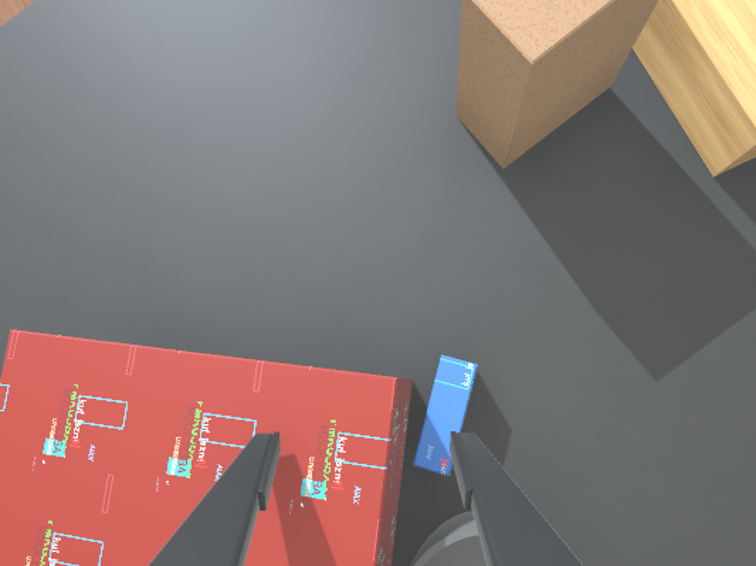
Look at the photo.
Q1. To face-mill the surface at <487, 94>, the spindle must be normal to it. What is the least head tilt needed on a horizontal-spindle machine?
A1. ~0°

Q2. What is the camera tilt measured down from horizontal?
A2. ~77°

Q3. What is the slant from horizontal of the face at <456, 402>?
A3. ~0°

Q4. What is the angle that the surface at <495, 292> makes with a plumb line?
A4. ~90°

